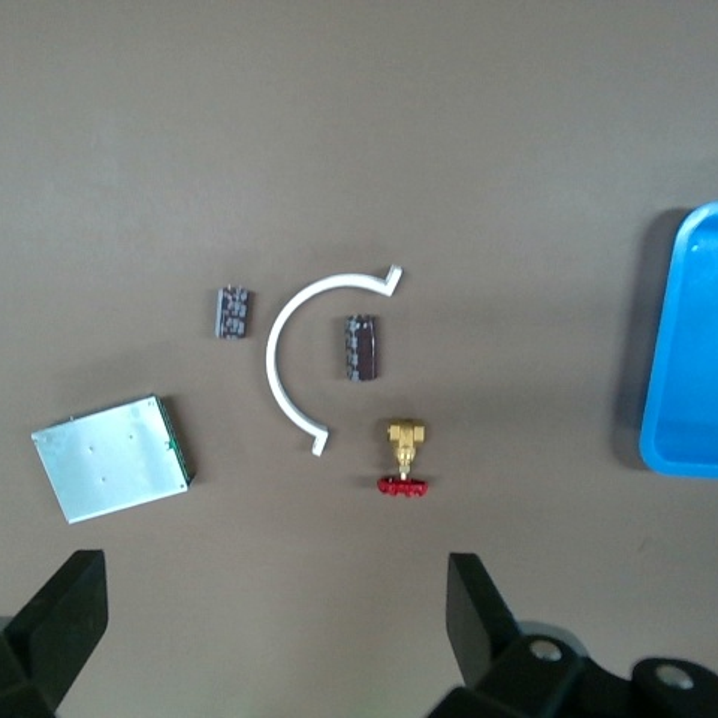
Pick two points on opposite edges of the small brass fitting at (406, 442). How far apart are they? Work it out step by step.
Real size ~ 5.8 cm
Edges: (406, 419), (406, 477)
Size in the image = 477 - 419 = 58 px
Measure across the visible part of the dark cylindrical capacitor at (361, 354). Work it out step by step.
Real size ~ 6.3 cm
Edges: (360, 314), (362, 380)
Size in the image = sqrt((362 - 360)**2 + (380 - 314)**2) = 66 px
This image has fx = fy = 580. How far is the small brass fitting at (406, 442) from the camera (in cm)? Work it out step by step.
Depth = focal length * real size / size in the image = 580 * 5.8 / 58 = 58.0 cm
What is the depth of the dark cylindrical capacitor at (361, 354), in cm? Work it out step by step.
Depth = focal length * real size / size in the image = 580 * 6.3 / 66 = 55.4 cm
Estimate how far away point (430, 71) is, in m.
0.531
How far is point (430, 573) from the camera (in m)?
0.626
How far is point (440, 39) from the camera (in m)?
0.526
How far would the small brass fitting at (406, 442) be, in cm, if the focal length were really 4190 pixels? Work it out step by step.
Depth = focal length * real size / size in the image = 4190 * 5.8 / 58 = 419.0 cm
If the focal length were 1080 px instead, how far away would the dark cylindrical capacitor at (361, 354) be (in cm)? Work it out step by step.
Depth = focal length * real size / size in the image = 1080 * 6.3 / 66 = 103.1 cm
